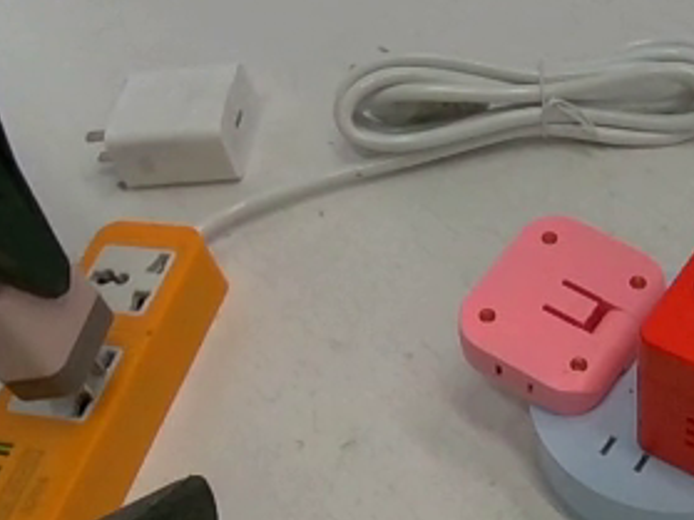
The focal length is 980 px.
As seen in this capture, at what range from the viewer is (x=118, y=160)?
0.49 m

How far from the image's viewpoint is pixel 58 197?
50.8 centimetres

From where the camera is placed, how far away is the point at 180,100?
1.591 feet

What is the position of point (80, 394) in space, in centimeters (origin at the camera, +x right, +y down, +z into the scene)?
(-9.6, 5.0, 37.6)

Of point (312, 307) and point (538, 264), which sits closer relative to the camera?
point (538, 264)

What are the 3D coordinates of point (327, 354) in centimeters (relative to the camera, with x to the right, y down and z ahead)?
(-0.7, 3.9, 40.0)

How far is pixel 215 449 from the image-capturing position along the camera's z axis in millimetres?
383

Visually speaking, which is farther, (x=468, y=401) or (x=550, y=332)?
(x=468, y=401)

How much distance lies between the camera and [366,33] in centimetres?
54.3

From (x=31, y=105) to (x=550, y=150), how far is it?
28.4 cm

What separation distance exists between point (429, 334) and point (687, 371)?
0.494ft

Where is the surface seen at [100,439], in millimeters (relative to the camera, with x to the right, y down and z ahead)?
(-87, 65, 362)

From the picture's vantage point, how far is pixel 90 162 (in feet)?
1.71

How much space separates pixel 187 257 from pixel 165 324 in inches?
1.23

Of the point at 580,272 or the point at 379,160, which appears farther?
the point at 379,160

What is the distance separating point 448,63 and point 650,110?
3.62 inches

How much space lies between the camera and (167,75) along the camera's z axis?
502 millimetres

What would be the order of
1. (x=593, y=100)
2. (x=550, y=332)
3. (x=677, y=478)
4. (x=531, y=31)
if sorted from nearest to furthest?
(x=677, y=478) → (x=550, y=332) → (x=593, y=100) → (x=531, y=31)

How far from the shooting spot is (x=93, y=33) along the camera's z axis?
60.2 centimetres

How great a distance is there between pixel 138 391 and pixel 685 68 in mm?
260

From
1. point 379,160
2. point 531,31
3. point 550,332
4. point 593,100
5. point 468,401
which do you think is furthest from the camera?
point 531,31

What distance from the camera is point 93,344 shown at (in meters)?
0.35

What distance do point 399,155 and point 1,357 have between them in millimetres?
200
